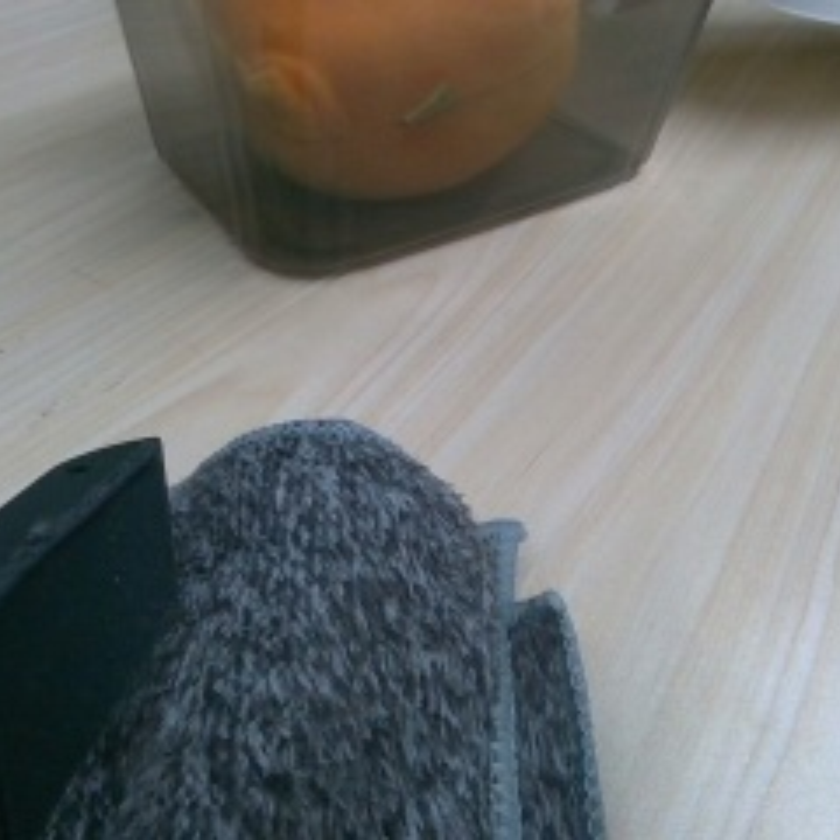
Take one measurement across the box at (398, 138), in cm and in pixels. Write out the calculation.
Actual size ≈ 20.5 cm
Opposite edges: (155, 138), (652, 138)
Size in the image = 652 − 155 = 497 px
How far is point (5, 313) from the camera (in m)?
0.246
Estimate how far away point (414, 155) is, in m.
0.259
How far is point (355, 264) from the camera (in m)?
0.277
